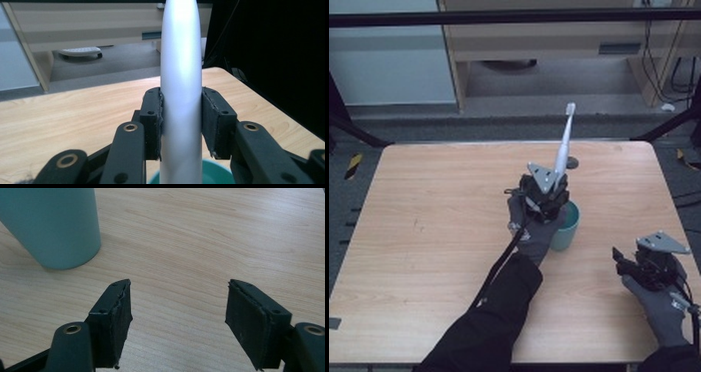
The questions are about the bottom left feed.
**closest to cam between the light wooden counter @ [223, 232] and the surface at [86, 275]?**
the surface at [86, 275]

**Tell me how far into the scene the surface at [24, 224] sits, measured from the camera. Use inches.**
I'd say 5.6 in.

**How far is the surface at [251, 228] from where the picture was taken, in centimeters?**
Roughly 24.5 cm from the viewpoint.

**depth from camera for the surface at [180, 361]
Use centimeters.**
Around 14.3 cm.

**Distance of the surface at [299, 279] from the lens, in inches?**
Approximately 7.8 in.

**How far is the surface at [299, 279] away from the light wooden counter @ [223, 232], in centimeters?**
Roughly 9.7 cm in a straight line.

